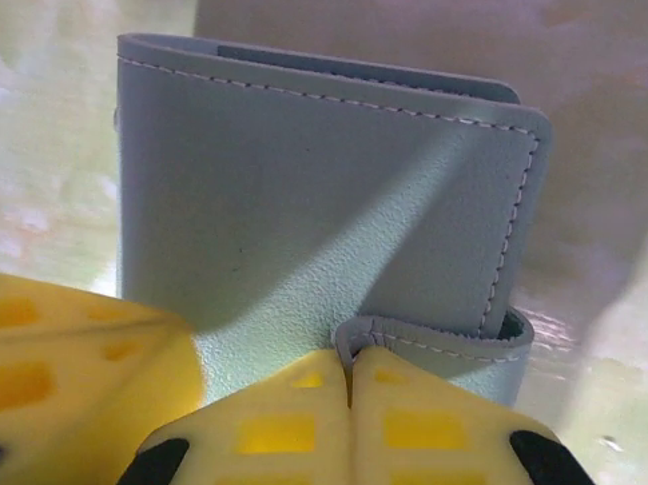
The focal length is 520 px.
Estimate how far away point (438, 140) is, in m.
0.082
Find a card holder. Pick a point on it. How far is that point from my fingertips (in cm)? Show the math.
Where the fingertips would meet: pixel (348, 378), depth ≈ 9.3 cm
Card holder: pixel (315, 201), depth ≈ 8.9 cm
Ahead = object depth - fingertip depth = 8.9 - 9.3 = -0.4 cm
Right of the fingertips ≈ -0.6 cm
Down from the fingertips ≈ -3.2 cm
Straight-line distance = √(ahead² + right² + down²) = √((-0.4)² + (-0.6)² + (-3.2)²) = 3.3 cm
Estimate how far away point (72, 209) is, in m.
0.121
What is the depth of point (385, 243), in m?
0.088
